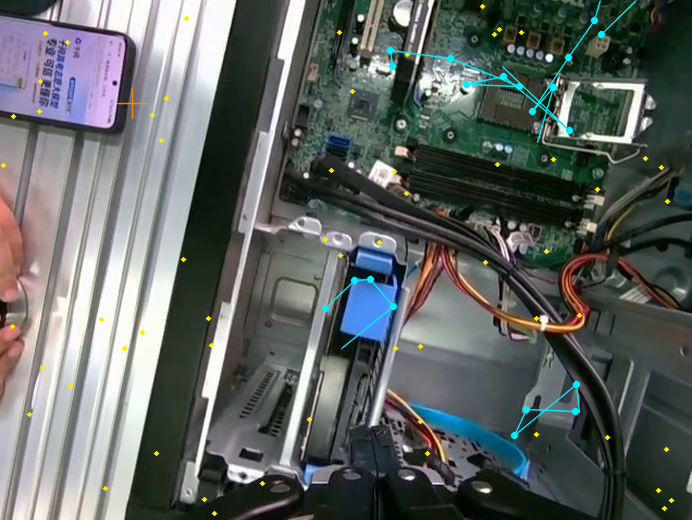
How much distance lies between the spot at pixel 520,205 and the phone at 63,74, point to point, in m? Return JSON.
{"value_m": 0.375}
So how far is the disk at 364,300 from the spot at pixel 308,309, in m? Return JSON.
{"value_m": 0.164}
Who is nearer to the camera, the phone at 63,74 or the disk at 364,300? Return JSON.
{"value": "disk"}
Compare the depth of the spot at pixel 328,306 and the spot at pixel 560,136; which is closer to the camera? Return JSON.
{"value": "spot at pixel 328,306"}
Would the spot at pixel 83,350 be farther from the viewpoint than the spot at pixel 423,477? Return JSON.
{"value": true}
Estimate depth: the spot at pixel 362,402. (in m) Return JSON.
{"value_m": 0.208}
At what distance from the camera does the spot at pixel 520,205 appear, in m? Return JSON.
{"value_m": 0.330}
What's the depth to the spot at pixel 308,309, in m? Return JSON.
{"value_m": 0.357}
